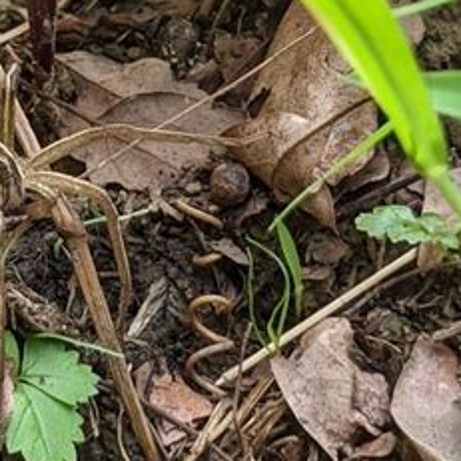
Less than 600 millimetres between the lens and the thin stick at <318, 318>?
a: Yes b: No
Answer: a
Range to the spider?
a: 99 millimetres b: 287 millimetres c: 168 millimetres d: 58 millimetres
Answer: b
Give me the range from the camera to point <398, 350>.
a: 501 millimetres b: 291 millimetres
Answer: b
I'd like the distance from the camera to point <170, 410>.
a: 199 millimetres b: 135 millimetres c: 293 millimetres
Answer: c
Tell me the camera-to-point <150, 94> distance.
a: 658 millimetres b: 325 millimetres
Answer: b
